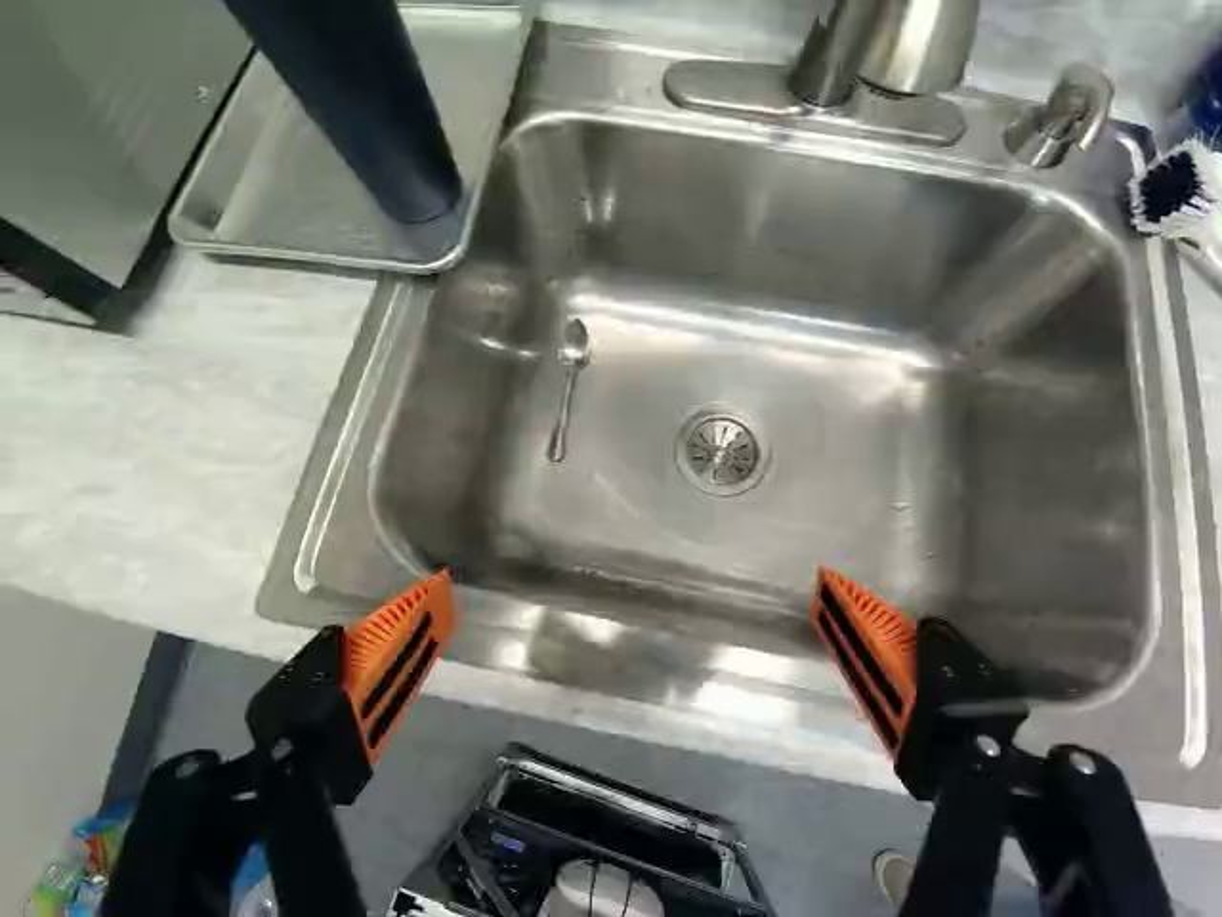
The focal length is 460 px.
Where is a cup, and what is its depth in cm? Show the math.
Location: (365, 96)
Endpoints: (315, 122), (411, 50)
Size in pixels = √((411 - 315)² + (122 - 50)²) = 120 px
Physical size ≈ 7.3 cm
Depth = focal length × physical size / size in pixels = 460 × 7.3 / 120 = 28.0 cm
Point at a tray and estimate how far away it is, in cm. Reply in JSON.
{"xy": [277, 184], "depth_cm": 37.2}
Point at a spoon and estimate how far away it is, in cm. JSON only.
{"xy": [569, 384], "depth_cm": 55.5}
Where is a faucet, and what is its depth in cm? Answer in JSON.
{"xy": [833, 54], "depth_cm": 33.3}
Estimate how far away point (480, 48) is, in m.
0.404
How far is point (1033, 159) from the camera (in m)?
0.373
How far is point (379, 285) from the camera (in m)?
0.347
